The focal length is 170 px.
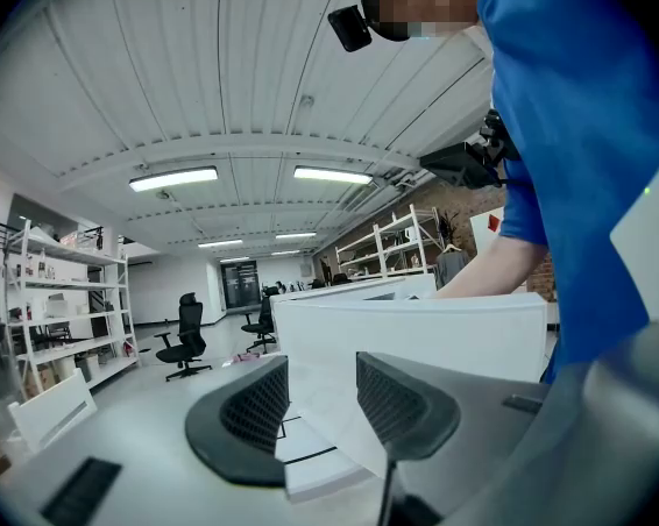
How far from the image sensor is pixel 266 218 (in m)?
4.117

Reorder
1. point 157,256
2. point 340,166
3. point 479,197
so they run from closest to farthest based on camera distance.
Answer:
point 479,197 < point 340,166 < point 157,256

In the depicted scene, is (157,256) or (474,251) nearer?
(474,251)

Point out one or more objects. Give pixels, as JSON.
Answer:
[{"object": "microwave", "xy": [412, 336]}]

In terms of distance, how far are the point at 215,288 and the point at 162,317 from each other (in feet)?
6.236

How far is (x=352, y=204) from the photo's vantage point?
3838 mm

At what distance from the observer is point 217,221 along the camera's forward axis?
3.675m

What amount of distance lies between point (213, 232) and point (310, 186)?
292.4 cm

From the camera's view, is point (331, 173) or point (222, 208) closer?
point (331, 173)

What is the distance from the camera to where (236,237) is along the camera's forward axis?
4.396m

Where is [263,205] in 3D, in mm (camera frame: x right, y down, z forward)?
(-1406, -1254, 3560)

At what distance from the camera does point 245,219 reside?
12.937 ft

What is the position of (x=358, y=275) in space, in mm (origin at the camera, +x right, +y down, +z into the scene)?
(710, 302, 4340)

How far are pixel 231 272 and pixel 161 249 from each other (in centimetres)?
219.0

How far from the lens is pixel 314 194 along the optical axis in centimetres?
361.2

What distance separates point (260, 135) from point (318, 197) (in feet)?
6.926

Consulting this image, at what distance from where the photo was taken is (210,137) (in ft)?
4.951

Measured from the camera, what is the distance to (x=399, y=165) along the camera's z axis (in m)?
2.565
